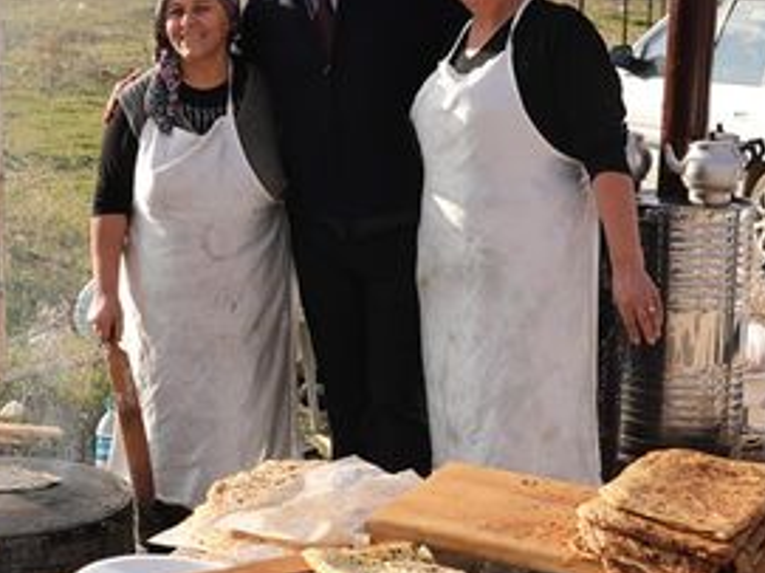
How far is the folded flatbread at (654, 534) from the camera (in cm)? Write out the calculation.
Edge pixels: (576, 518), (738, 551)
Actual size ~ 24.9 cm
Apparent size = sqrt((738 - 576)**2 + (551 - 518)**2) = 165 px
Focal length ~ 1470 px
Distance = focal length * actual size / apparent size = 1470 * 24.9 / 165 = 221.8 cm
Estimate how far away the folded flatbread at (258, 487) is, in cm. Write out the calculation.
Edge pixels: (202, 508), (319, 462)
Actual size ~ 23.5 cm
Apparent size = sqrt((319 - 202)**2 + (508 - 462)**2) = 126 px
Distance = focal length * actual size / apparent size = 1470 * 23.5 / 126 = 274.2 cm
